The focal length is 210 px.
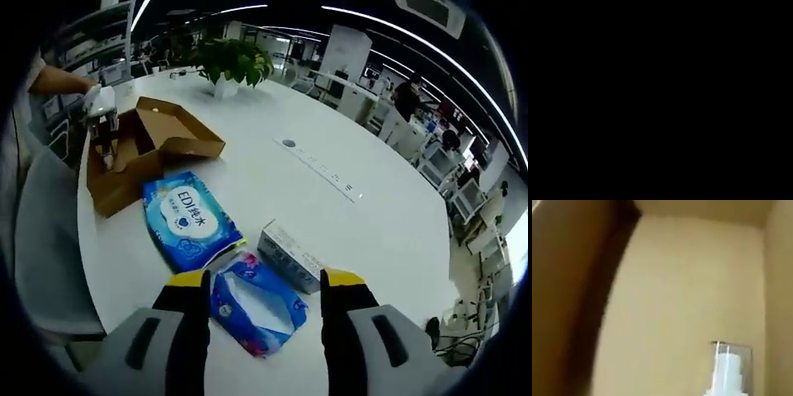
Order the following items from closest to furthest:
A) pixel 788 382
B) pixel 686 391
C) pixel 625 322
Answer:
pixel 788 382 → pixel 686 391 → pixel 625 322

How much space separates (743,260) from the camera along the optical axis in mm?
168

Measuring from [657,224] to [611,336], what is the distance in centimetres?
11.3

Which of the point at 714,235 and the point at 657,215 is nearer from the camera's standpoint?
the point at 714,235

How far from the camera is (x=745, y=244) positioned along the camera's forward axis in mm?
177

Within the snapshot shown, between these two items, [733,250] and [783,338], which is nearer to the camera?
[783,338]

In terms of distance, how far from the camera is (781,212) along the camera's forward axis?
0.14 metres

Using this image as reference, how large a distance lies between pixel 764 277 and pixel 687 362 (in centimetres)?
9.2

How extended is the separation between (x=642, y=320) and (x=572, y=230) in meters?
0.09

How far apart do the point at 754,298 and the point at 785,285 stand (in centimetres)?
3.5

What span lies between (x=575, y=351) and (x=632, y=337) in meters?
0.05

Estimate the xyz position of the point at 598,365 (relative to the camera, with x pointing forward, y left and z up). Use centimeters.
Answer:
(14.0, 4.7, -4.4)

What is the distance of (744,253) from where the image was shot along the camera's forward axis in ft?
0.56

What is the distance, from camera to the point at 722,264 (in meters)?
0.17

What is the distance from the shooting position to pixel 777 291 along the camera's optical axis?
0.13 m

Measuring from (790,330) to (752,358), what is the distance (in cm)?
3.7

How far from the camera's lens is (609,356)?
14.3 centimetres

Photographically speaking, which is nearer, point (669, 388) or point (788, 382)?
point (788, 382)

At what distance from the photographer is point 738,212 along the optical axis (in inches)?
7.21

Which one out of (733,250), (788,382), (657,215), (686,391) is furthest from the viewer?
(657,215)

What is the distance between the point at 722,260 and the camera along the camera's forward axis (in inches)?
6.70

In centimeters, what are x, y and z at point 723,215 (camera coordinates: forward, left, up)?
(19.1, -5.3, 8.2)

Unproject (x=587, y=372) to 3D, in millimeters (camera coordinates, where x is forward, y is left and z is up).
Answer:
(139, 56, -49)
